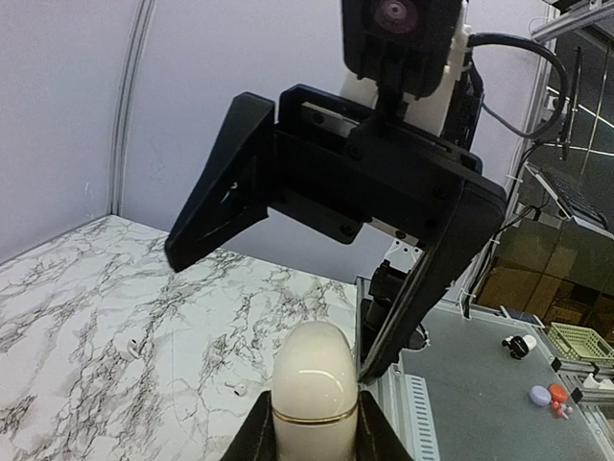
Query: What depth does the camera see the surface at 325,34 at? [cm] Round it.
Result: Close to 64 centimetres.
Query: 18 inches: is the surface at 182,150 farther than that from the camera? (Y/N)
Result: Y.
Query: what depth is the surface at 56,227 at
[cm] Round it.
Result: About 62 centimetres.
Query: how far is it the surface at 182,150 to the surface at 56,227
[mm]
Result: Close to 385 millimetres.
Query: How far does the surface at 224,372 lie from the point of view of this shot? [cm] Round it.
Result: It's roughly 42 centimetres from the lens.
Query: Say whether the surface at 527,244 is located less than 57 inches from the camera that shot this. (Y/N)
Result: N.
